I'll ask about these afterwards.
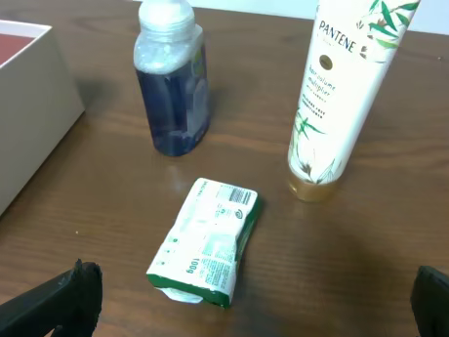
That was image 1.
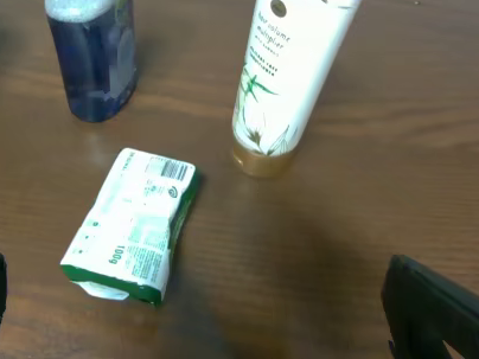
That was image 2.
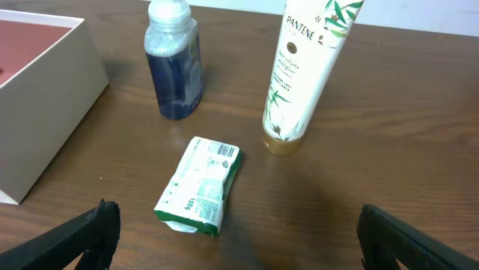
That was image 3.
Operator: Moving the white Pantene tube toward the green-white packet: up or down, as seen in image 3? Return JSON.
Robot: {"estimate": "down"}
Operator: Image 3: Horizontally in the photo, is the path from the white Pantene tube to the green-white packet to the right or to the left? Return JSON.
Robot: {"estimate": "left"}
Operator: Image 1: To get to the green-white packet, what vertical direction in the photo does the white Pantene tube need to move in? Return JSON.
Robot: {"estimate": "down"}
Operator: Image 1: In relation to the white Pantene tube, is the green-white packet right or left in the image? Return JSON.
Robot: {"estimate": "left"}
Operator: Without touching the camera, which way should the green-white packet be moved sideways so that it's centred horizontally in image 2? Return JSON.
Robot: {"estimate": "right"}
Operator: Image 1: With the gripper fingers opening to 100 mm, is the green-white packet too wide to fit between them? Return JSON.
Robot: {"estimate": false}
